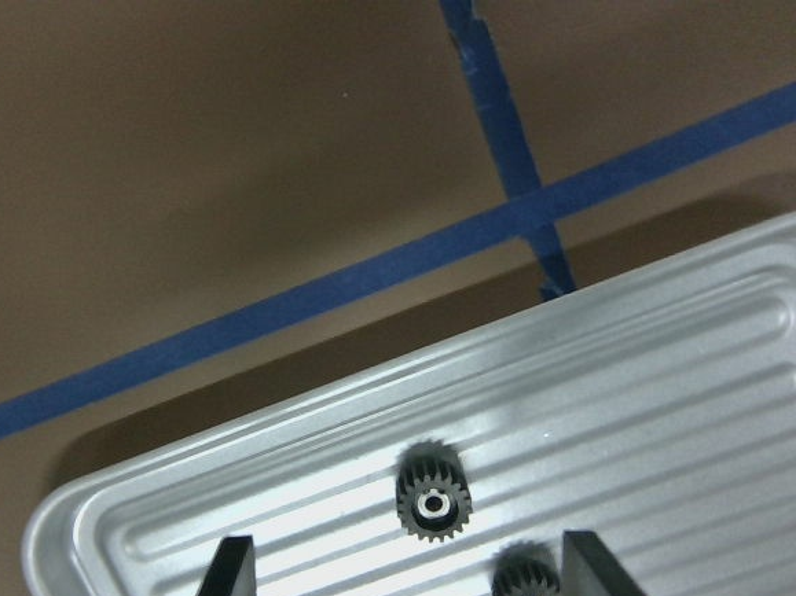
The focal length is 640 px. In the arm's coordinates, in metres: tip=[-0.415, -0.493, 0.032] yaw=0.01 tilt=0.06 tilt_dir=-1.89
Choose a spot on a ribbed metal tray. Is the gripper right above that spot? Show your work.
Ribbed metal tray: at (623, 411)
Where the gripper would land: (403, 525)
Error right in the picture ≈ 0.064 m
Error up in the picture ≈ 0.030 m
Picture right, in the arm's axes = (cos(yaw), sin(yaw)) = (cos(0.01), sin(0.01)) = (1.000, 0.010)
Picture up, in the arm's axes = (-sin(yaw), cos(yaw)) = (-0.010, 1.000)
Move = error right × picture right + error up × picture up = 0.064 × (1.000, 0.010) + 0.030 × (-0.010, 1.000) = (0.064, 0.031) m
Goal = tip + move = (-0.415, -0.493) + (0.064, 0.031) = (-0.351, -0.462) m
Distance to move = √(0.064² + 0.031²) = 0.071 m
Lined up (within 0.02 m)? 0.071 ≥ 0.02, so no
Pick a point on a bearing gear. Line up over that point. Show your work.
Bearing gear: at (433, 501)
Where the gripper would land: (403, 525)
Error right in the picture ≈ 0.009 m
Error up in the picture ≈ 0.004 m
Picture right, in the arm's axes = (cos(yaw), sin(yaw)) = (cos(0.01), sin(0.01)) = (1.000, 0.010)
Picture up, in the arm's axes = (-sin(yaw), cos(yaw)) = (-0.010, 1.000)
Move = error right × picture right + error up × picture up = 0.009 × (1.000, 0.010) + 0.004 × (-0.010, 1.000) = (0.009, 0.004) m
Goal = tip + move = (-0.415, -0.493) + (0.009, 0.004) = (-0.406, -0.489) m
Distance to move = √(0.009² + 0.004²) = 0.010 m
Lined up to begin with (within 0.02 m)? 0.010 < 0.02, so yes
